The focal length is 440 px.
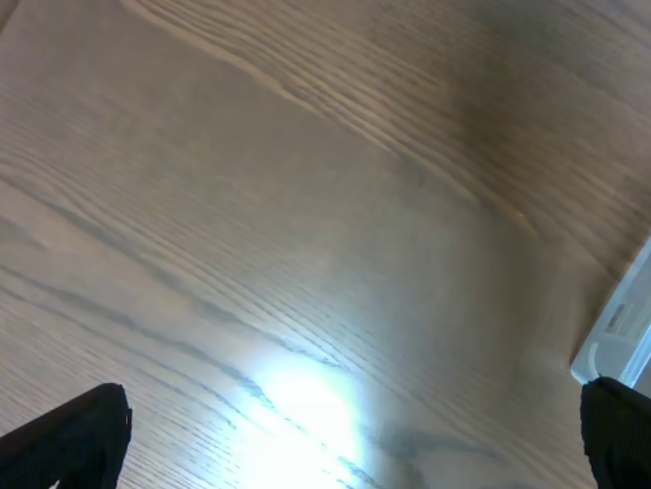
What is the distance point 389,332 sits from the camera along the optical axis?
0.379 m

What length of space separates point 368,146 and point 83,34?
0.278 m

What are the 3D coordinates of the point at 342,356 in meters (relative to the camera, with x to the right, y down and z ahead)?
(0.015, 0.097, 0.382)

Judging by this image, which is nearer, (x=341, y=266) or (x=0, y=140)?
(x=341, y=266)

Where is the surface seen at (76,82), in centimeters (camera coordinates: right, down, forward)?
(-22.3, -14.6, 41.7)

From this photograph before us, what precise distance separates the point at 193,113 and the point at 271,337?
21.0 cm

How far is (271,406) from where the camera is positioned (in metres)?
0.387

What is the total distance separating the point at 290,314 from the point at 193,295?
8.8cm

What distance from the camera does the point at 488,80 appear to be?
37.6 centimetres

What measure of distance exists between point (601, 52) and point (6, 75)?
53.5 centimetres

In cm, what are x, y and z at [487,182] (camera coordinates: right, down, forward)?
(14.2, -5.4, 37.4)

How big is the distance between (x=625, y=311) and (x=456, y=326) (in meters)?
0.132

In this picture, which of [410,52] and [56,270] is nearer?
[410,52]

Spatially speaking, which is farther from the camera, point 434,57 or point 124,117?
point 124,117

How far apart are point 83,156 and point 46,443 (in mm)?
395

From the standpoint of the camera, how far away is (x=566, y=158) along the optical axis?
36.7 centimetres

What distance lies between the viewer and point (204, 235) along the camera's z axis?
39.9cm

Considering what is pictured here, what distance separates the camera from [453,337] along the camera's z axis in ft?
1.222

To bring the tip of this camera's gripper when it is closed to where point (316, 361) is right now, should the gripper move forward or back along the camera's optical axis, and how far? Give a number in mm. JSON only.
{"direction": "forward", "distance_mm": 290}

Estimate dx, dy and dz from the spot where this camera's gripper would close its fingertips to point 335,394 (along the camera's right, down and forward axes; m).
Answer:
(0.001, 0.096, 0.287)

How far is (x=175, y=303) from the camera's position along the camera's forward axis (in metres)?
0.400

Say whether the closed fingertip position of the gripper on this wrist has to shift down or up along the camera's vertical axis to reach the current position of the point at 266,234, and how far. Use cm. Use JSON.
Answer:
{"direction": "up", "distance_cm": 4.3}

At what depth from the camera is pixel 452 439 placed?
0.369m

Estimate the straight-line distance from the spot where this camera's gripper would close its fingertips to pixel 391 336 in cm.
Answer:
29.1

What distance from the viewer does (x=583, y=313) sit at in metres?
0.361
